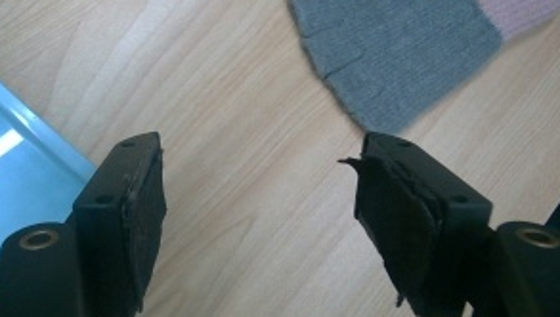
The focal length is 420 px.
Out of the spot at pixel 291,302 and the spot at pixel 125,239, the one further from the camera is the spot at pixel 291,302.
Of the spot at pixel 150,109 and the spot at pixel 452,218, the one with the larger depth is the spot at pixel 150,109.
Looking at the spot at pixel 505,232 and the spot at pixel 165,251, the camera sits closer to the spot at pixel 505,232.
